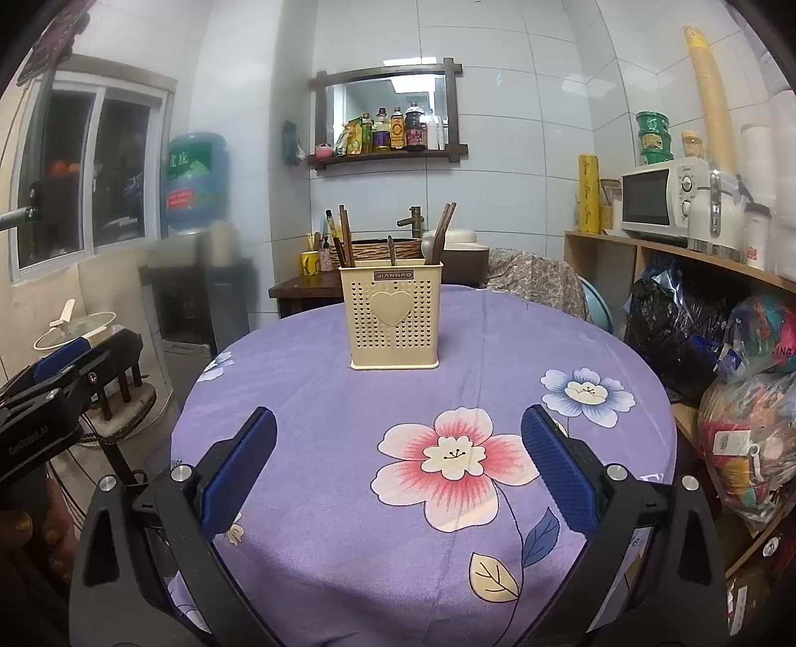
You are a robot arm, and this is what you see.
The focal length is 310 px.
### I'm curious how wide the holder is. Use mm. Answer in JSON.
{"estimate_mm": 131}

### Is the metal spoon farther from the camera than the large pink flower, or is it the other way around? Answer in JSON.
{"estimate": "metal spoon"}

